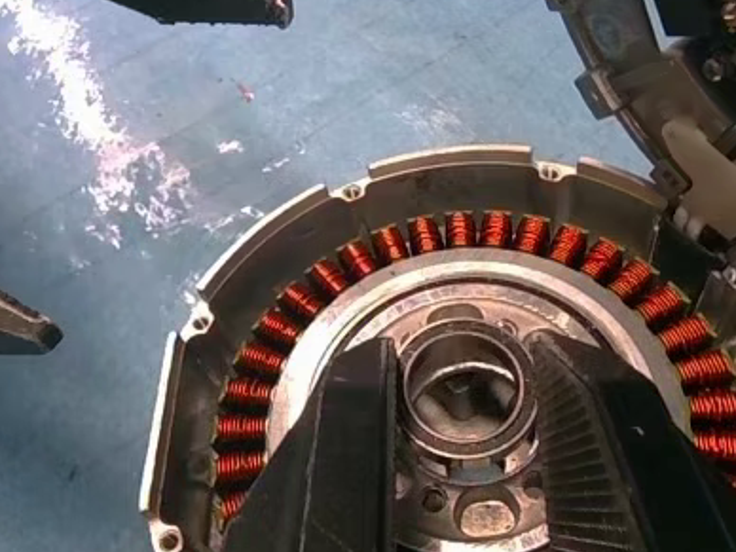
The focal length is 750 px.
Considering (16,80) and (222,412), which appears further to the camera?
(16,80)

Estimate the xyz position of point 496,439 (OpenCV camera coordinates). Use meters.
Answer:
(0.018, 0.022, 0.103)

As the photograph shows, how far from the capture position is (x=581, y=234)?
123 millimetres

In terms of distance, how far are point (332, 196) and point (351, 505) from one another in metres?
0.07

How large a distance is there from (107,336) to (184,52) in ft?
0.31

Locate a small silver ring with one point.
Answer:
[458, 386]

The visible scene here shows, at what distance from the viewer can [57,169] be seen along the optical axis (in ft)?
0.65

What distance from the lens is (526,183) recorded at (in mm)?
125

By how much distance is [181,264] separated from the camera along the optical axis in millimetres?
178

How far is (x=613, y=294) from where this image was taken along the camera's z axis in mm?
115

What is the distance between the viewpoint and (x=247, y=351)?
0.398 feet

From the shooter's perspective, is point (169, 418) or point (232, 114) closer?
point (169, 418)

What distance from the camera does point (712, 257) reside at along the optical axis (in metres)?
0.11

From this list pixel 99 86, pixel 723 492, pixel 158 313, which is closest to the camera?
pixel 723 492

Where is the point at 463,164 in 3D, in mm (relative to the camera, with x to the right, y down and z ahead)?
(16, -19, 126)

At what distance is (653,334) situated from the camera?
0.367 ft

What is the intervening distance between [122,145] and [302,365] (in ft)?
0.36

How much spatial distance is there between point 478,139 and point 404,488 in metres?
0.11
